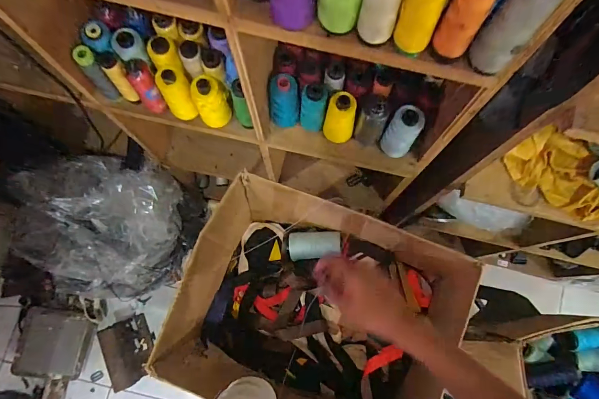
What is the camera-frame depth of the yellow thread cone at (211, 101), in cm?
65.7
